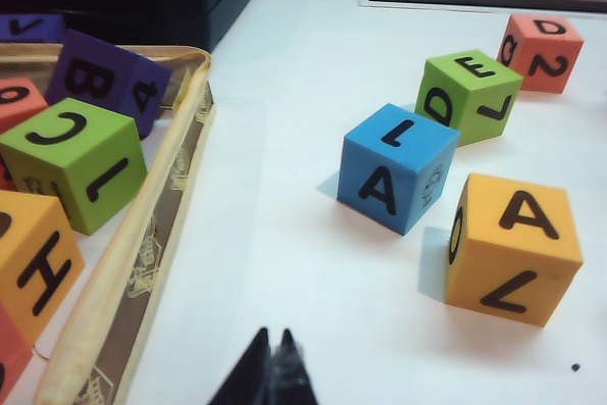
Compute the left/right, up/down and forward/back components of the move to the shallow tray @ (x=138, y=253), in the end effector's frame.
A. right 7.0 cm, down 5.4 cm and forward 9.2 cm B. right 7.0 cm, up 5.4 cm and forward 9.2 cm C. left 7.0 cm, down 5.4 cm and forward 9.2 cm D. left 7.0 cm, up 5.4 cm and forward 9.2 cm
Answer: C. left 7.0 cm, down 5.4 cm and forward 9.2 cm
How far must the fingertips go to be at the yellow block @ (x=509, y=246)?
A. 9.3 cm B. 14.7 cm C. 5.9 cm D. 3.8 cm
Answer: B. 14.7 cm
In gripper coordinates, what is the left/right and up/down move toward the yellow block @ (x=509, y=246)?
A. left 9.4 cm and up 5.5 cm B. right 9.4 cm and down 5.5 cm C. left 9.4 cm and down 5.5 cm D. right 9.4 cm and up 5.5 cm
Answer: B. right 9.4 cm and down 5.5 cm
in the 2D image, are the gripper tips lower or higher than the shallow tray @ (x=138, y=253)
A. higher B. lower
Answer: B. lower
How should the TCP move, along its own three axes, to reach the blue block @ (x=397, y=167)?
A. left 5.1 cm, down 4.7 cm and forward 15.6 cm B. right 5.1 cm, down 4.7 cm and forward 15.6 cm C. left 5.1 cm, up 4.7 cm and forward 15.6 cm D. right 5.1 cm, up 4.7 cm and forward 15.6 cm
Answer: B. right 5.1 cm, down 4.7 cm and forward 15.6 cm
